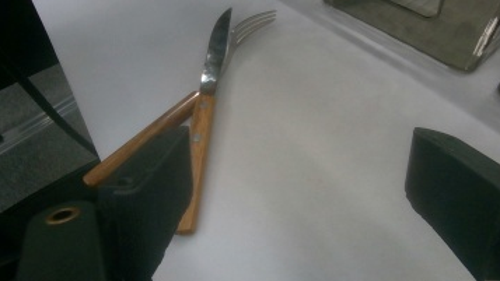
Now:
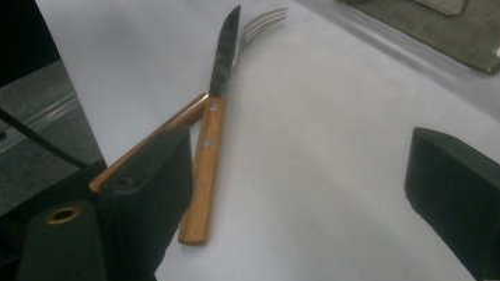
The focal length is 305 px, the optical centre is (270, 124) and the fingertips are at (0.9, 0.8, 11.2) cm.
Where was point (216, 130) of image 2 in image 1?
[206, 126]
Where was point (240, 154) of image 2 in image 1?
[229, 149]
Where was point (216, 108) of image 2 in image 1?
[206, 105]
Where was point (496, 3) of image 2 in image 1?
[469, 5]
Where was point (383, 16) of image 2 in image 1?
[367, 17]
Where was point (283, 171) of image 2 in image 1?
[271, 164]
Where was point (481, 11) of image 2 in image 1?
[456, 13]
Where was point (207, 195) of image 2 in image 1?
[196, 187]
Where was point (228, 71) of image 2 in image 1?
[219, 71]
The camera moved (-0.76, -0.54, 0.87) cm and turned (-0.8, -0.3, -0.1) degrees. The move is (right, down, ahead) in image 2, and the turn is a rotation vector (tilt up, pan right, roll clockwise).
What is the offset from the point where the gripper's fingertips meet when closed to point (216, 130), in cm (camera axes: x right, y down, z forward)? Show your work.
In image 1: (206, 126)
Lens distortion: small
Corrected for the turn = (206, 126) rotated by (0.8, 0.3, 0.1) degrees = (208, 122)
Disparity in x = 208 - 216 = -8 px, too small to triangulate
Depth ~ 20.1 cm
Right of the camera = (x - centre x) * depth / focal length = (216 - 270) * 20.1 / 305 = -3.6 cm
Down from the camera = (y - centre y) * depth / focal length = (130 - 124) * 20.1 / 305 = 0.4 cm
From the fingertips = (right, down, depth) - fingertips = (-3.6, 0.4, 20.1) - (0.9, 0.8, 11.2) = (-4.5, -0.4, 8.9) cm
Would the fingertips close on that exact spot? no
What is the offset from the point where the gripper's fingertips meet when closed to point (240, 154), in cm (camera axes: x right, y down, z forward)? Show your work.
In image 1: (229, 149)
Lens distortion: small
Corrected for the turn = (229, 149) rotated by (0.8, 0.3, 0.1) degrees = (231, 145)
Disparity in x = 231 - 240 = -9 px, too small to triangulate
Depth ~ 20.4 cm
Right of the camera = (x - centre x) * depth / focal length = (240 - 270) * 20.4 / 305 = -2.0 cm
Down from the camera = (y - centre y) * depth / focal length = (154 - 124) * 20.4 / 305 = 2.0 cm
From the fingertips = (right, down, depth) - fingertips = (-2.0, 2.0, 20.4) - (0.9, 0.8, 11.2) = (-2.9, 1.2, 9.2) cm
Would the fingertips close on that exact spot? no
